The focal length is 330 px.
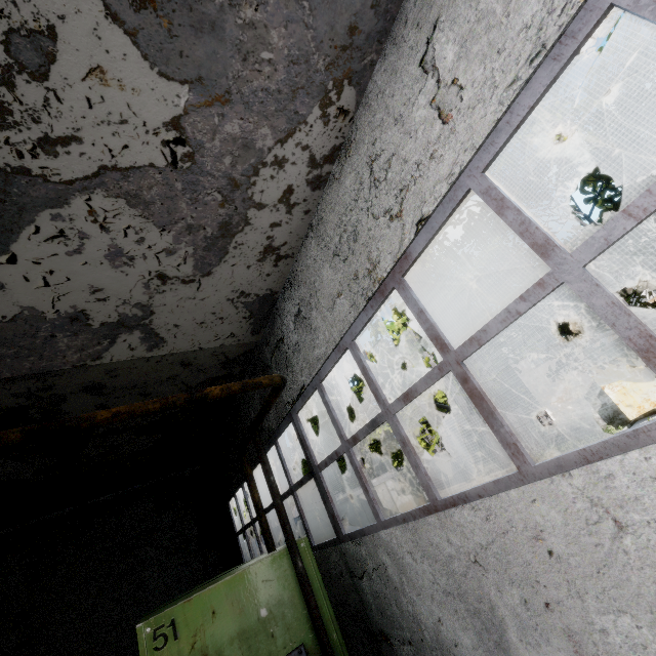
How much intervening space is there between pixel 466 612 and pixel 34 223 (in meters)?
6.29

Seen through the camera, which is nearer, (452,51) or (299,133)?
(452,51)

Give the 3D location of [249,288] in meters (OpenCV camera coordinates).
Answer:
(-1.41, -0.71, 5.91)

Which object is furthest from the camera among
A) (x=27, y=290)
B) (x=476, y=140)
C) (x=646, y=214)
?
(x=27, y=290)

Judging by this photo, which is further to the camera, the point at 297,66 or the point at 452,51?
the point at 297,66

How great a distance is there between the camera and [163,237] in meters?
4.34

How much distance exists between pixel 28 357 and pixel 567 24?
287 inches

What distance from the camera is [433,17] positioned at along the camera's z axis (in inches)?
121

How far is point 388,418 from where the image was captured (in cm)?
428

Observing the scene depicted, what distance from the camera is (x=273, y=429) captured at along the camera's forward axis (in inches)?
297

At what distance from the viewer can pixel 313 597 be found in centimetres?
374

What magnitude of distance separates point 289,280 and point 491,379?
34.7 metres

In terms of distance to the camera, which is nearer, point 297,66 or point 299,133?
point 297,66

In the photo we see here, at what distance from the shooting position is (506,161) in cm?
682

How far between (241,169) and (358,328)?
99.2 inches

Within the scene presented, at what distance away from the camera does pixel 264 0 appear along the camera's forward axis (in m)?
2.87

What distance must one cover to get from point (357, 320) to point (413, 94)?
263cm

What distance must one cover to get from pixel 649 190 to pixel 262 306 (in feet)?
18.3

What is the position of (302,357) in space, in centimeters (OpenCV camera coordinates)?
(-46, 53, 595)

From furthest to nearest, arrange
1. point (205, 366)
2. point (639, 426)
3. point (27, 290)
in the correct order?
point (205, 366) > point (27, 290) > point (639, 426)

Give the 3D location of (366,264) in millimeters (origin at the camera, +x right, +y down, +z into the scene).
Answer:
(496, -814, 4234)

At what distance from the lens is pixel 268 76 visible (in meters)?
3.35

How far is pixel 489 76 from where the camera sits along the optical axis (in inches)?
107
